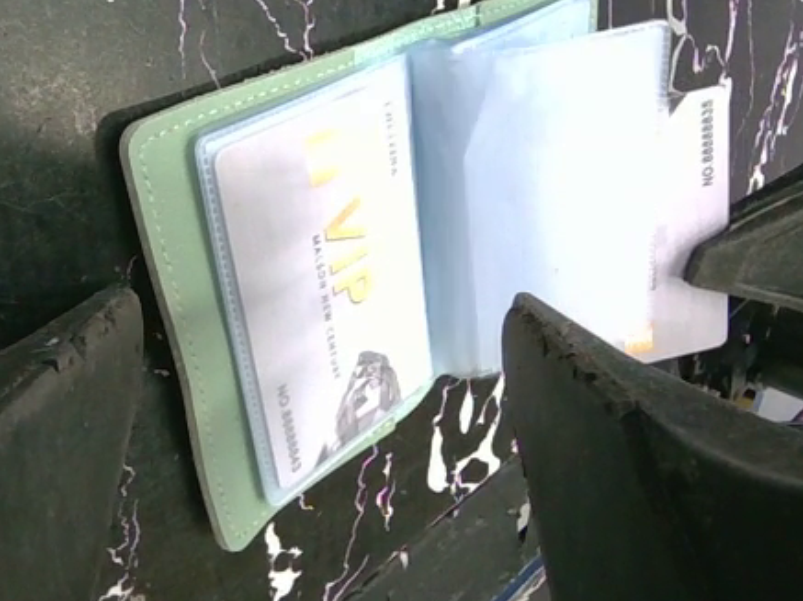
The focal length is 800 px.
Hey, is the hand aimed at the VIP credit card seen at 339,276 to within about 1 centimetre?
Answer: No
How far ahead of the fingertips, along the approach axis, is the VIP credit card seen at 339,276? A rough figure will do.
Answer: Around 1 inch forward.
